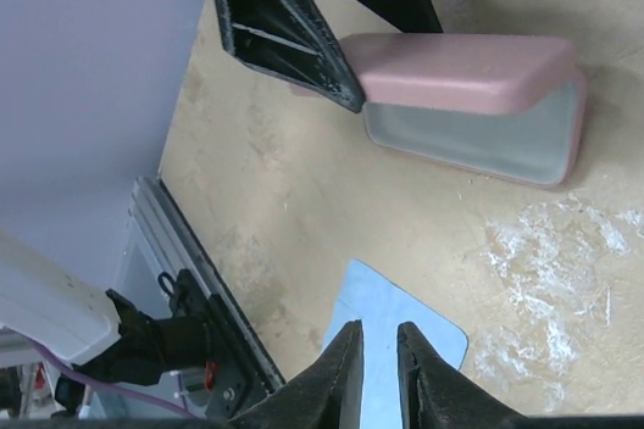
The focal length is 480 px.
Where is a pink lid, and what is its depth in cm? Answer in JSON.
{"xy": [486, 74], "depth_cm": 21.0}
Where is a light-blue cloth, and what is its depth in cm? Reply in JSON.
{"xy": [368, 297], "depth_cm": 40.4}
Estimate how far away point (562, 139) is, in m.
0.269
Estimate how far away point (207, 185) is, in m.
0.586
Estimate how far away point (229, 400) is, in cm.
55.2
